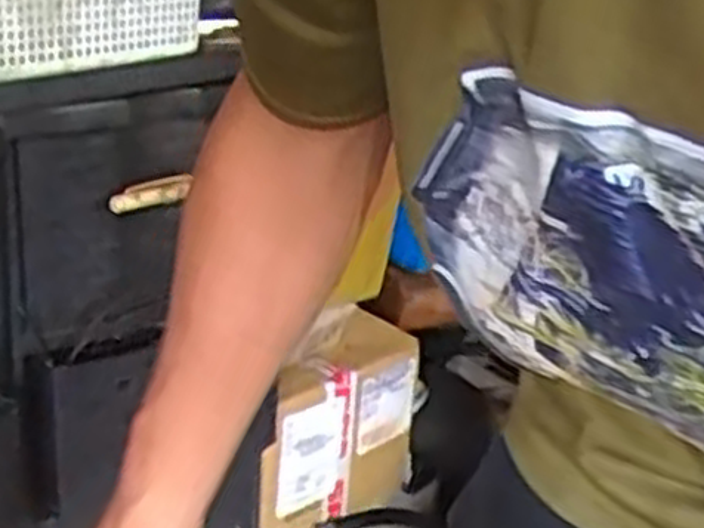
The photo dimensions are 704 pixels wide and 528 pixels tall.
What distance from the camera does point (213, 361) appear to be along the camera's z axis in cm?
51.6

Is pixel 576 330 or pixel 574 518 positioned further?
pixel 574 518

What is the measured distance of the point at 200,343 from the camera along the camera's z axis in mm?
516

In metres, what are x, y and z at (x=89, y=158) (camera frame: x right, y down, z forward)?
(-0.233, -0.094, 0.923)

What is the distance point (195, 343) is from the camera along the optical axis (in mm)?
516

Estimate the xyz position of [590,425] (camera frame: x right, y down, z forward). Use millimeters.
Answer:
(114, 78, 523)

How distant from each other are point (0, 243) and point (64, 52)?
17.3 centimetres

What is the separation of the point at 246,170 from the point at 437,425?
3.744 ft

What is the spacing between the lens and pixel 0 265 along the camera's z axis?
88.5cm

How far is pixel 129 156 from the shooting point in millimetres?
955

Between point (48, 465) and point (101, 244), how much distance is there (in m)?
0.210

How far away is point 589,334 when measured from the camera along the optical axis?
33.5 cm

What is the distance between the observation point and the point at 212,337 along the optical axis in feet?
1.689

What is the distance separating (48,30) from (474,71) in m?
0.601

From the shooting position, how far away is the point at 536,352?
14.43 inches

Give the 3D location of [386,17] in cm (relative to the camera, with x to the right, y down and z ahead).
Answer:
(0.9, -6.6, 29.0)

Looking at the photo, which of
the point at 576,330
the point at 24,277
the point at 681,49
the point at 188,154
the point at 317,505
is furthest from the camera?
the point at 317,505

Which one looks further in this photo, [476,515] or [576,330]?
[476,515]

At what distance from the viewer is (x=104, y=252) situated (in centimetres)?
95.9

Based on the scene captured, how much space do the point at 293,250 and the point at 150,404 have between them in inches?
4.23

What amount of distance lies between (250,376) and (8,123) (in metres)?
0.428

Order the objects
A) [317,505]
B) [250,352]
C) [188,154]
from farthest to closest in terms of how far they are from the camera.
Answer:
1. [317,505]
2. [188,154]
3. [250,352]

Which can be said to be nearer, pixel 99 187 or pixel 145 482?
pixel 145 482
